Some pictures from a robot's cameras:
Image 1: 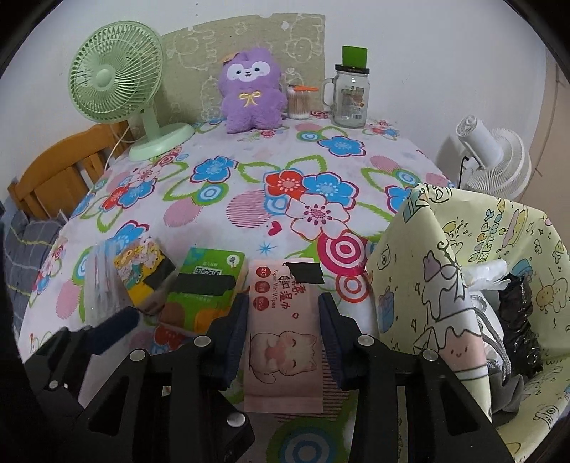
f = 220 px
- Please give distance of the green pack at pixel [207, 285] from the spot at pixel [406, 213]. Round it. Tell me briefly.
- roughly 14 cm
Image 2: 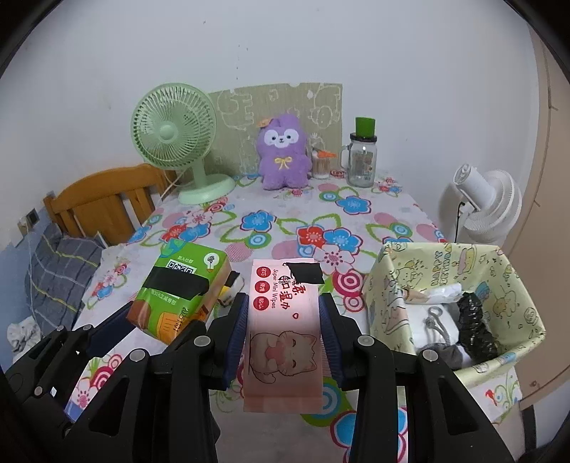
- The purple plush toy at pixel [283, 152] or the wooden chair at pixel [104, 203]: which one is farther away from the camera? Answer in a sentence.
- The wooden chair is further away.
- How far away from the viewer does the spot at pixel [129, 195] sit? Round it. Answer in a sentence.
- The camera is 69 cm from the spot at pixel [129, 195].
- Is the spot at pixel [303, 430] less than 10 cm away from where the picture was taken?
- No
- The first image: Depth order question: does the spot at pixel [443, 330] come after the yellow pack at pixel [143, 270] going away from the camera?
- No
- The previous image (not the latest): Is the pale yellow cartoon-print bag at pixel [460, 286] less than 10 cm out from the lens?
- Yes
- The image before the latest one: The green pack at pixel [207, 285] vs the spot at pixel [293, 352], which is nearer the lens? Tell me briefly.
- Looks like the spot at pixel [293, 352].
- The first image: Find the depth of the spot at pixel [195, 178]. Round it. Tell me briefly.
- Roughly 30 cm.
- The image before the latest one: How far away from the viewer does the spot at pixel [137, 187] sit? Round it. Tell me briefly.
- About 31 cm from the camera.
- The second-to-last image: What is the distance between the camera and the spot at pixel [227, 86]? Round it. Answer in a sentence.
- The spot at pixel [227, 86] sits about 36 cm away.
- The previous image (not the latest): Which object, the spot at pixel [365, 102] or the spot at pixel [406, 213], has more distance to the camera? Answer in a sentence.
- The more distant is the spot at pixel [365, 102].
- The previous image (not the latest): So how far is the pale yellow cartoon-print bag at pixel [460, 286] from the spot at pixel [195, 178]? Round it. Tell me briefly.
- Around 33 cm, point to point.
